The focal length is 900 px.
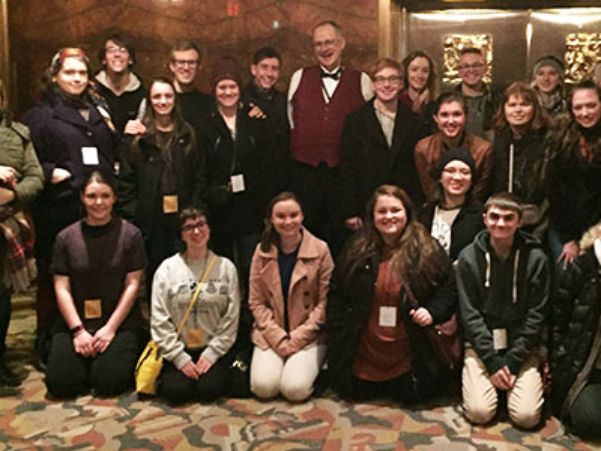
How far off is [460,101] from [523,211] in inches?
25.1

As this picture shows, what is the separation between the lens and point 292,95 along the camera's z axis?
5.11 meters

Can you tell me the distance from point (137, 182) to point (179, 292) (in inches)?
29.7

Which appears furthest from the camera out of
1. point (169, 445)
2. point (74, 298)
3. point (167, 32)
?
point (167, 32)

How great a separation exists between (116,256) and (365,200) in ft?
4.39

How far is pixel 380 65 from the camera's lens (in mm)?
4662

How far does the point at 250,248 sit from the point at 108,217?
847mm

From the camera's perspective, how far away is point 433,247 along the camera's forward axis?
4.12 metres

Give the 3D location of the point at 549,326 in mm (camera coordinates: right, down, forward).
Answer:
(1110, 452, 3988)

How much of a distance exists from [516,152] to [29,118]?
2.46m

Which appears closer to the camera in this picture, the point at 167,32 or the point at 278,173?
the point at 278,173

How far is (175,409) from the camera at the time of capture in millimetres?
4130

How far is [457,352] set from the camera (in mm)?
4193

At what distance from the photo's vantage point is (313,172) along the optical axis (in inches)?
197

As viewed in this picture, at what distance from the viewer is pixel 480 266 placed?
159 inches

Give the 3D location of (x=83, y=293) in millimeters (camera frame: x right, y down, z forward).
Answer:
(-1047, 330, 4344)

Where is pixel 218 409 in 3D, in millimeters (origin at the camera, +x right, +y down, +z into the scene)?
(-375, 844, 4123)

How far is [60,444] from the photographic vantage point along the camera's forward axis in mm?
3727

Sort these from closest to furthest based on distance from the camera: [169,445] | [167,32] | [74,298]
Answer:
[169,445] < [74,298] < [167,32]

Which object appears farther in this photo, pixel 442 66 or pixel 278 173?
pixel 442 66

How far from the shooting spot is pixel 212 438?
3783mm

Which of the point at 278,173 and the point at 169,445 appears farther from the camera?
the point at 278,173

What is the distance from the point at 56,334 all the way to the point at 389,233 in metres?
1.69
